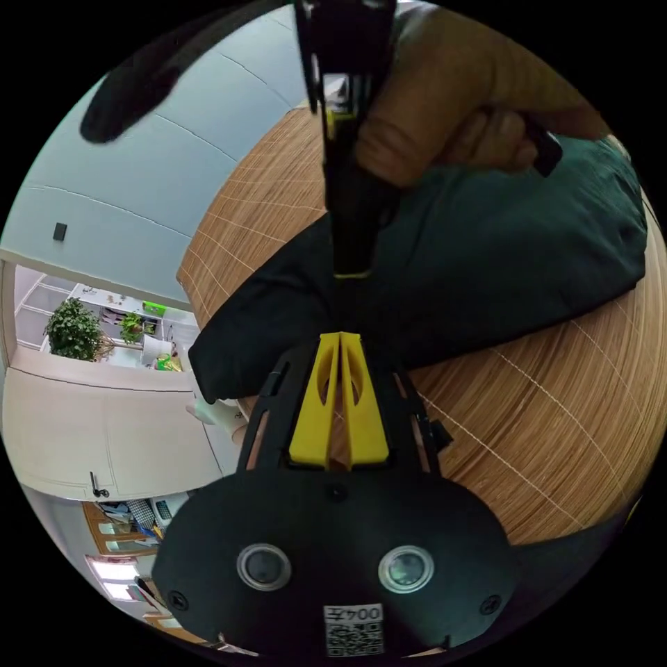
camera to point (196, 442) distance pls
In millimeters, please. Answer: 1413
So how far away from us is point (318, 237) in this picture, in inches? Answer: 9.1
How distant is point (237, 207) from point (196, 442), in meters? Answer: 1.966
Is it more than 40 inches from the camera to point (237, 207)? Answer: no
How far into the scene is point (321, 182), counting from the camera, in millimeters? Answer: 305
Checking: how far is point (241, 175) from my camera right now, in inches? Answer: 19.5
